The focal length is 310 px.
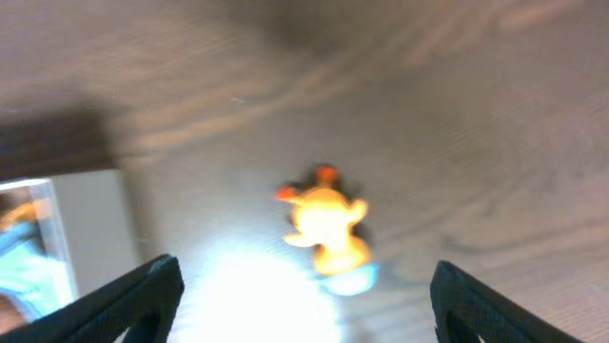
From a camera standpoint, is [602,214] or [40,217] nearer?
[40,217]

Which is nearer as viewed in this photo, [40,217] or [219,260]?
[40,217]

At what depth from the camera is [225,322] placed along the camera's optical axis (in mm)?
317

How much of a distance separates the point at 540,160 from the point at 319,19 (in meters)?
0.278

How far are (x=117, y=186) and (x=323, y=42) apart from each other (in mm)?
247

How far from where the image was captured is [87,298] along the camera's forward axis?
68 mm

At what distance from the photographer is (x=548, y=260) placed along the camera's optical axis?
0.336m

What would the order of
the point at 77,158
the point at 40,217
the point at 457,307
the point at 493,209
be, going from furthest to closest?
the point at 493,209
the point at 77,158
the point at 40,217
the point at 457,307

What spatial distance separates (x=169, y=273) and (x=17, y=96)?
1.064 feet

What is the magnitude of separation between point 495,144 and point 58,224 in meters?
0.397

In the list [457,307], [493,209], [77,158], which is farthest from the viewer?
[493,209]

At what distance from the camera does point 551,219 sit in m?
0.334

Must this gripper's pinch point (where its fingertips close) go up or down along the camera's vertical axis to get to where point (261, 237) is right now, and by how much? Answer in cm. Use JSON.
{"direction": "down", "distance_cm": 3.4}

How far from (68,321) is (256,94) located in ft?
0.880

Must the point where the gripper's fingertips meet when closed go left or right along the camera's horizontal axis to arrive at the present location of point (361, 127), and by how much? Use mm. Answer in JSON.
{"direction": "right", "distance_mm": 61}

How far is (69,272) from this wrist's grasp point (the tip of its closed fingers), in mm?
197

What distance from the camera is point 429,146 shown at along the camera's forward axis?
32.1cm

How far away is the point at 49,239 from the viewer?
0.769 ft

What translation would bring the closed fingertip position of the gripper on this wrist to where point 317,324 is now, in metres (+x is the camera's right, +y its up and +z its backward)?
(0.017, -0.127, -0.228)

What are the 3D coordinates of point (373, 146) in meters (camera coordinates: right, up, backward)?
(0.074, 0.025, -0.317)

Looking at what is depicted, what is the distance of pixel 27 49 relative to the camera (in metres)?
0.291

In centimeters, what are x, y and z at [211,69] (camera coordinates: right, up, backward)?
(-8.9, 9.9, -30.3)

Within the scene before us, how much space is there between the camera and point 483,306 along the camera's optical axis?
68 millimetres

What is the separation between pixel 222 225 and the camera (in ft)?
1.022

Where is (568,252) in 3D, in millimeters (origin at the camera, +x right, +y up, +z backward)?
(295, -91, -338)

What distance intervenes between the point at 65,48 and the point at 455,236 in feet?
1.426

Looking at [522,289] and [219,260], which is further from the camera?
[522,289]
